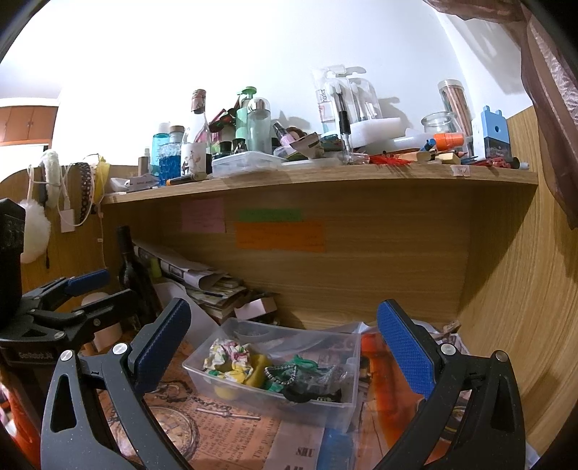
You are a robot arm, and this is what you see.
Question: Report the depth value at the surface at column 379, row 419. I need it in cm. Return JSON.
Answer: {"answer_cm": 22.6}

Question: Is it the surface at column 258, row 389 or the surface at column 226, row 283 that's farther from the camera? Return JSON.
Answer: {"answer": "surface at column 226, row 283"}

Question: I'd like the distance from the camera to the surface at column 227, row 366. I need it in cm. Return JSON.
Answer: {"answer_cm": 29.5}

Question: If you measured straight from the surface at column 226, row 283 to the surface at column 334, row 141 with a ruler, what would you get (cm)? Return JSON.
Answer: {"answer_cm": 38.8}

